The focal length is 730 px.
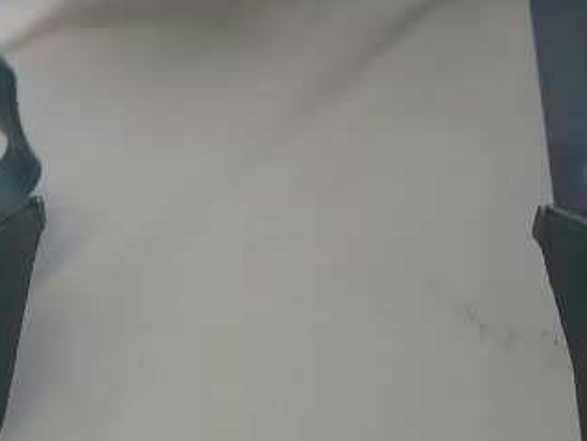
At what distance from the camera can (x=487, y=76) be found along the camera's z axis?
31.2 cm

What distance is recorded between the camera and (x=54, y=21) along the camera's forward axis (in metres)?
0.300

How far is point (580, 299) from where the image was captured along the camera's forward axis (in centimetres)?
9.4

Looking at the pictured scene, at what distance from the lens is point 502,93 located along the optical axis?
0.310 m

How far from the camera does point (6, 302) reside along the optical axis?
3.37 inches
